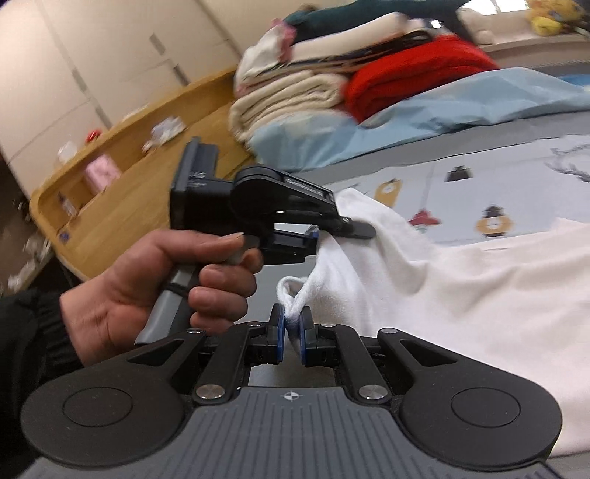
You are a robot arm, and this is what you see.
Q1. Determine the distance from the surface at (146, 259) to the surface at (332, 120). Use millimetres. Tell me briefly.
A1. Approximately 960 mm.

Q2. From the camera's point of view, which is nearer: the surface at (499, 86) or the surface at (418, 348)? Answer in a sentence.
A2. The surface at (418, 348) is closest.

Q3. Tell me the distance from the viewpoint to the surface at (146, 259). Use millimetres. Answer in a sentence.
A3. I'd say 153 mm.

